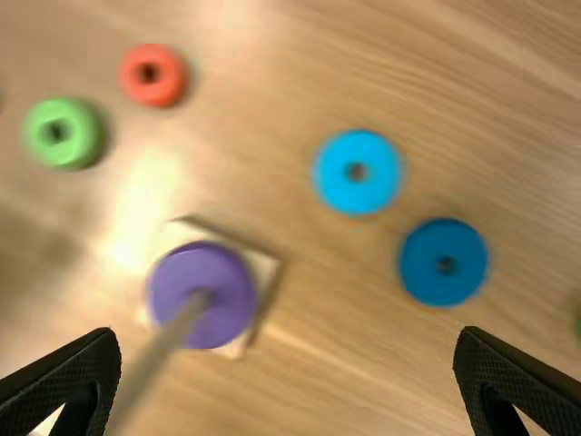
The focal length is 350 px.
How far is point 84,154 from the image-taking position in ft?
0.837

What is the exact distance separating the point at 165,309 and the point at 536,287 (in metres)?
0.286

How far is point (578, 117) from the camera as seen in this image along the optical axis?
261 millimetres

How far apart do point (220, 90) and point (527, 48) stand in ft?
0.752

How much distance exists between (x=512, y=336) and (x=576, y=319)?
0.171ft

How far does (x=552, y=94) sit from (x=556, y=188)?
0.071 meters

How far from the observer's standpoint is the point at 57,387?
7.2 centimetres

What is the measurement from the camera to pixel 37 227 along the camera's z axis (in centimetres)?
28.0

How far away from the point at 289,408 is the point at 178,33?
31.0cm

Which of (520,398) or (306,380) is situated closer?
(520,398)

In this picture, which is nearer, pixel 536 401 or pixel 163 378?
pixel 536 401

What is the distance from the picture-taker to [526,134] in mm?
264

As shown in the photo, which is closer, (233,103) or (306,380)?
(233,103)

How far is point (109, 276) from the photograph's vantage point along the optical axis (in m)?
0.283

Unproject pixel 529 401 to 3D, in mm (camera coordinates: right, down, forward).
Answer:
(46, 34, 66)

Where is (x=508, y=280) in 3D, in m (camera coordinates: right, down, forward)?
(0.178, 0.048, 0.277)

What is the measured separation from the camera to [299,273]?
0.280 m

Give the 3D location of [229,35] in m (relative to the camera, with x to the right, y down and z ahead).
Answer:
(-0.041, -0.137, 0.260)

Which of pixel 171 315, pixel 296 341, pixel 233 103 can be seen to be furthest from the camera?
pixel 296 341

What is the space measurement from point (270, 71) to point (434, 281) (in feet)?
0.648

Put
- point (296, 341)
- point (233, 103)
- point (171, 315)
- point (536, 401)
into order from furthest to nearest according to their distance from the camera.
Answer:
point (296, 341)
point (233, 103)
point (171, 315)
point (536, 401)

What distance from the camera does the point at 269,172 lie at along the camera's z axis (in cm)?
27.1

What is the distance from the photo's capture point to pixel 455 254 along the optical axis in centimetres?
25.5
